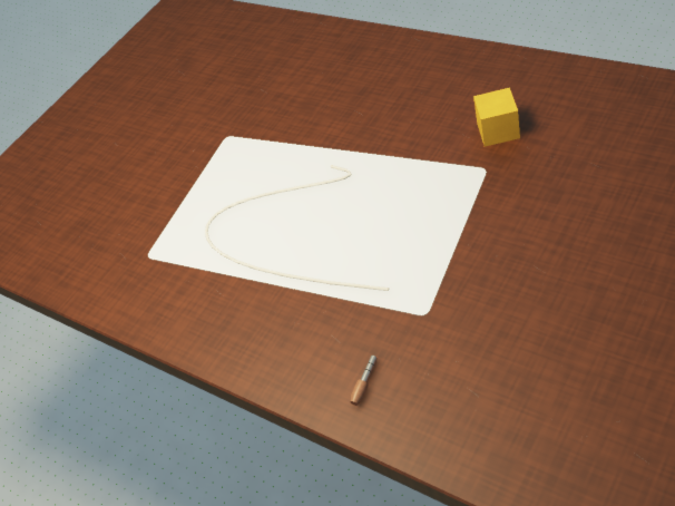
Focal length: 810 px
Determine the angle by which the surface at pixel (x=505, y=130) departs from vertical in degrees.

0

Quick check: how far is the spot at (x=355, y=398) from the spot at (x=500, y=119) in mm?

360

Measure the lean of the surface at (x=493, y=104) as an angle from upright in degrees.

90

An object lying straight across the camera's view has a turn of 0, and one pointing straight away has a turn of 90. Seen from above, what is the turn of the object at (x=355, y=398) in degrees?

67

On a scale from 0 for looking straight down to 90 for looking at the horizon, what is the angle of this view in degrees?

42

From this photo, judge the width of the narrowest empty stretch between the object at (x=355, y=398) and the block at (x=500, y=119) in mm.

298

